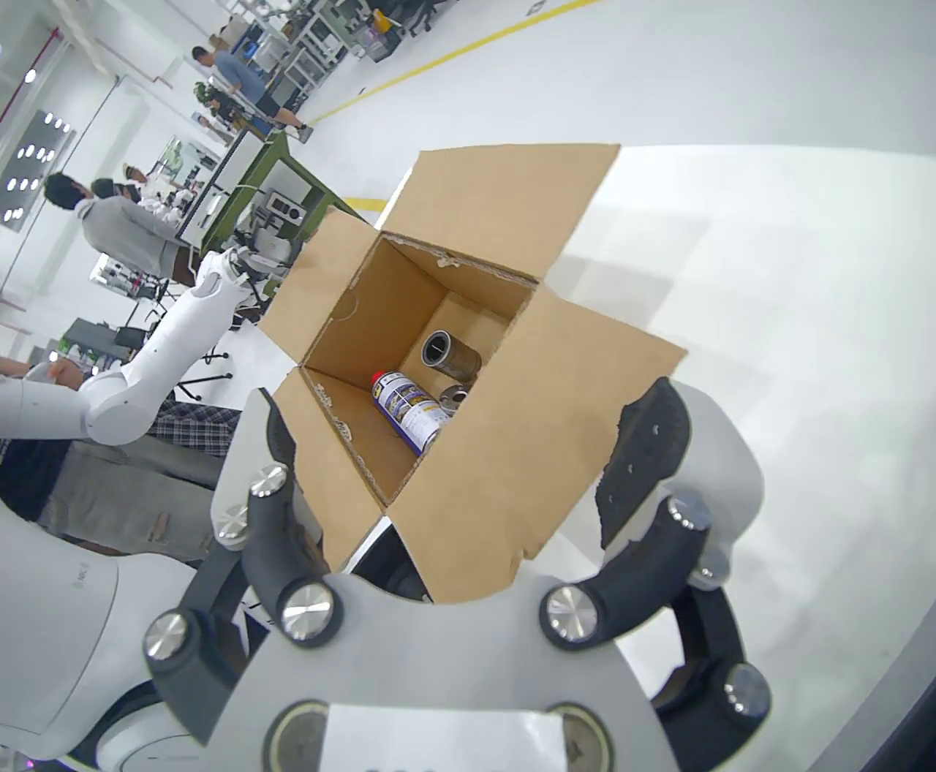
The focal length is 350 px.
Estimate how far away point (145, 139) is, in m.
4.59
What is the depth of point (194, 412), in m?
0.91
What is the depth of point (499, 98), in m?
2.04
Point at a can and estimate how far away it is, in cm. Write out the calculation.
Position in the image: (408, 411)
Edge pixels: (392, 424), (419, 388)
Apparent size = √((419 − 392)² + (424 − 388)²) = 45 px
True size ≈ 6.1 cm
Depth = focal length × true size / apparent size = 350 × 6.1 / 45 = 47.4 cm
